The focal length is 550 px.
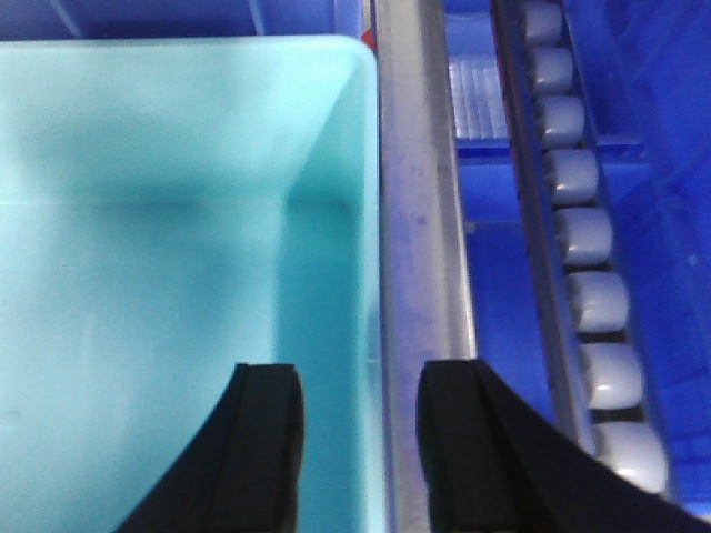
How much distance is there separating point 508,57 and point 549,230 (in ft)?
0.391

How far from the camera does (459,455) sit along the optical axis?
0.085 metres

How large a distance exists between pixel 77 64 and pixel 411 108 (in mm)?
151

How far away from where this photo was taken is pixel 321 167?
0.245 metres

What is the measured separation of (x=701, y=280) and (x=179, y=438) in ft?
0.824

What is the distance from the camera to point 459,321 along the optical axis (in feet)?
0.762

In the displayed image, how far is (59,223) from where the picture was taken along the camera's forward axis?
277 millimetres

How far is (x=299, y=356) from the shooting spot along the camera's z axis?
257 mm

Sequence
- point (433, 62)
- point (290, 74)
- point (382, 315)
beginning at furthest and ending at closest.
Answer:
point (433, 62) > point (382, 315) > point (290, 74)

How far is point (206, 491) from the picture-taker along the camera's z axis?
7.6 centimetres

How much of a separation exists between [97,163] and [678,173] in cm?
27.0

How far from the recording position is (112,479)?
247 millimetres

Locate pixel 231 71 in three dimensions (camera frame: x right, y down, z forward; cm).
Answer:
(-4.3, -6.4, 19.8)

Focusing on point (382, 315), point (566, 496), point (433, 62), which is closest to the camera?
point (566, 496)

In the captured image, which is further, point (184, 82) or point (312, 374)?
point (312, 374)

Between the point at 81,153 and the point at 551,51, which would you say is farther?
the point at 551,51

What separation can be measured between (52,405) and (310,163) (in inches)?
6.12

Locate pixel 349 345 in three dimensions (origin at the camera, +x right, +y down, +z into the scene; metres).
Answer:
(-0.001, 0.048, 0.281)

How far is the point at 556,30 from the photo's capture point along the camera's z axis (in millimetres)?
334

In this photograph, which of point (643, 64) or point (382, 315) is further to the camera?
point (643, 64)

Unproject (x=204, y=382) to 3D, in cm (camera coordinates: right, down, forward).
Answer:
(-7.2, 6.5, 27.2)

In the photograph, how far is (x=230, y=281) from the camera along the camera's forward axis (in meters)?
0.273

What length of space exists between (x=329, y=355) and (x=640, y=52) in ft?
0.739
